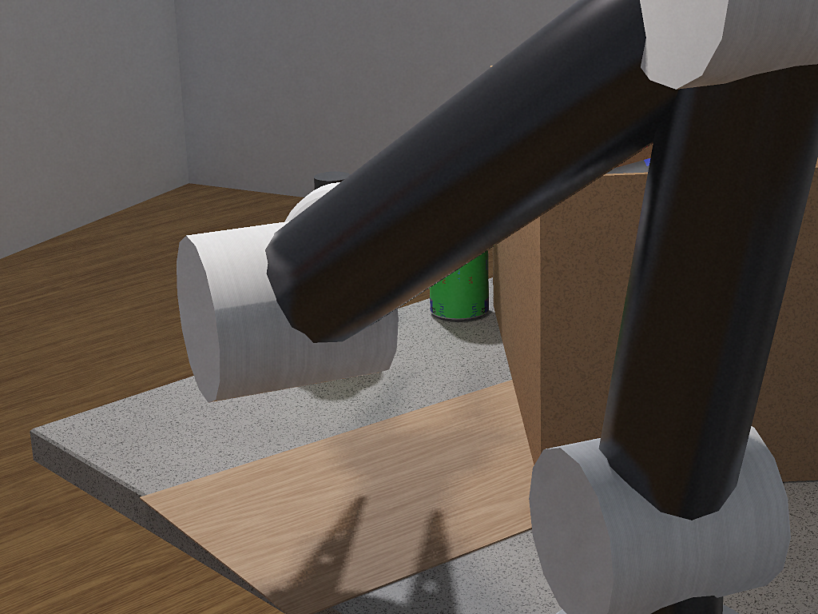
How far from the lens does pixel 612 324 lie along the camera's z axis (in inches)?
39.75

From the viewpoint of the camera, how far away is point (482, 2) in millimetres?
4443

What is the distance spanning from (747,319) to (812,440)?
39.7 cm

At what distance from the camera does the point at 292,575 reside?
0.95m

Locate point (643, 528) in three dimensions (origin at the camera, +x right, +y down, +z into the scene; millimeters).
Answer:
(111, 105, 730)

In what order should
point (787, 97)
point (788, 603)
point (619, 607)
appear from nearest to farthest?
point (787, 97) → point (619, 607) → point (788, 603)

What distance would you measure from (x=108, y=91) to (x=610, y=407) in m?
4.20

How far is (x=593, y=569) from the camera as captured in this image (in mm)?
745

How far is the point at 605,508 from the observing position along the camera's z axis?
728mm

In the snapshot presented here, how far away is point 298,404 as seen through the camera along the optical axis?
120.9 centimetres

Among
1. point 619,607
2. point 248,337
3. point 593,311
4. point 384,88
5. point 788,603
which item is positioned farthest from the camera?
point 384,88

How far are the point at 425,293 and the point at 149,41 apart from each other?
4.786ft

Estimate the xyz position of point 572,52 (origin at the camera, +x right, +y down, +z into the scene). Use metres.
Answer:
(0.069, -0.107, 0.649)

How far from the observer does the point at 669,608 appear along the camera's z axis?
0.76 metres

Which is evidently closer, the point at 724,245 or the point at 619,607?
the point at 724,245

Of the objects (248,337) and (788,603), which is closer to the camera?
(248,337)

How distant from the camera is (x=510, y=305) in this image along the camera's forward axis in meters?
1.23

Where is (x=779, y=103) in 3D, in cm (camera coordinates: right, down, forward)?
(14.7, -8.1, 61.4)

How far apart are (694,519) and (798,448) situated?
331mm

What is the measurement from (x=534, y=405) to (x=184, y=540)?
256 millimetres

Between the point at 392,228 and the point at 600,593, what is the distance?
0.20 m

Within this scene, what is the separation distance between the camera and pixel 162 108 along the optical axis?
5.00 metres
